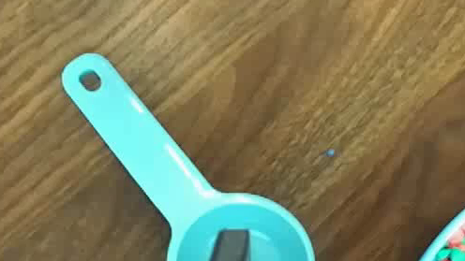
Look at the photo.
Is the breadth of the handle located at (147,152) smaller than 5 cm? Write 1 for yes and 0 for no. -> 1
